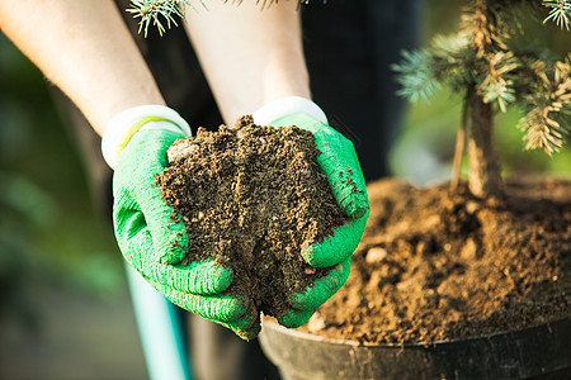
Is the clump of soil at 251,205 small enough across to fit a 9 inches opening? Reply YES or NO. YES.
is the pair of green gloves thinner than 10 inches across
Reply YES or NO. YES.
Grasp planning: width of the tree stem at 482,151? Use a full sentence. Side to side, the width of the tree stem at 482,151 is about 1.0 inches.
